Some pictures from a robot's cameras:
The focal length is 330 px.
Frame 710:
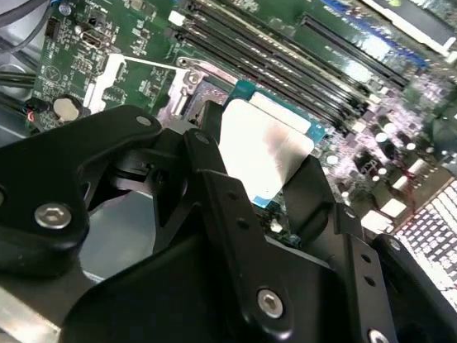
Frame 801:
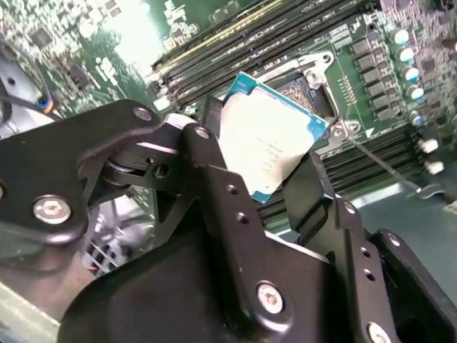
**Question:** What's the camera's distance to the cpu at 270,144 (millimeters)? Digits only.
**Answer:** 144

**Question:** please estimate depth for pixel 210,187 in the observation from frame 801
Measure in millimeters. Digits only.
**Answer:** 83

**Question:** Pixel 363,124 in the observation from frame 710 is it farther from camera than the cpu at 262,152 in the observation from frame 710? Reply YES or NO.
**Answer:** YES

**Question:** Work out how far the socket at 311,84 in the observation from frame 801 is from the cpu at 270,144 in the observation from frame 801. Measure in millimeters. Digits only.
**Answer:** 97

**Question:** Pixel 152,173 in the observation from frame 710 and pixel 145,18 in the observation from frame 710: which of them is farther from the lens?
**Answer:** pixel 145,18 in the observation from frame 710

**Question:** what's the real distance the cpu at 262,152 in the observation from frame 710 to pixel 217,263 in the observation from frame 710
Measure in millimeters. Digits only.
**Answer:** 84

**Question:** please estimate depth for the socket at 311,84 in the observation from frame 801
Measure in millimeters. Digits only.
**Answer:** 220

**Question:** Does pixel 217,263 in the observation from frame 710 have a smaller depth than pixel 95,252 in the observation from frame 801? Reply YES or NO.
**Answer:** YES

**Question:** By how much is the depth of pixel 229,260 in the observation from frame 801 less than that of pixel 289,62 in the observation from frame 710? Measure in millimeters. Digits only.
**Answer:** 166

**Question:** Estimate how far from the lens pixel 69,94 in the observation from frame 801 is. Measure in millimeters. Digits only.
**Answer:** 240

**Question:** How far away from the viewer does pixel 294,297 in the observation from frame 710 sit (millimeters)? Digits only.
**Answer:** 74

